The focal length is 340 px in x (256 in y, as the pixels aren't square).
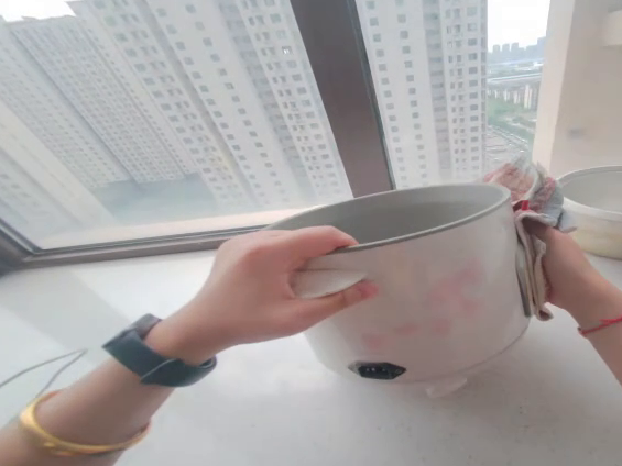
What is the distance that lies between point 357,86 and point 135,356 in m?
0.485

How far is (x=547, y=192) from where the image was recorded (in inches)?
10.75

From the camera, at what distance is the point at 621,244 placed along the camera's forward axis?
35.5cm

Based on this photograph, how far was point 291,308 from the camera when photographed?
0.201 meters

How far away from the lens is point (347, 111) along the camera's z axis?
51.1cm

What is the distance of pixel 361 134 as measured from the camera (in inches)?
20.63

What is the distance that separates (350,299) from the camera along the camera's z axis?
0.210 metres

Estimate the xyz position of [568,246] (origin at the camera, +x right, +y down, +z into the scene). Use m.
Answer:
(0.213, 0.014, 0.239)

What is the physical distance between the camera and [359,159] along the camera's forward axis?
1.794 ft

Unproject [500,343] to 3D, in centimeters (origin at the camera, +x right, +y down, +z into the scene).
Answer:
(14.9, 11.7, 23.9)

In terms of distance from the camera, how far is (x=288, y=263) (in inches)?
8.23

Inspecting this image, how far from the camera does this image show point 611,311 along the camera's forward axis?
21.1 cm

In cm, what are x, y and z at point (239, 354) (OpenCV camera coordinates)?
(-8.3, 19.9, 45.6)
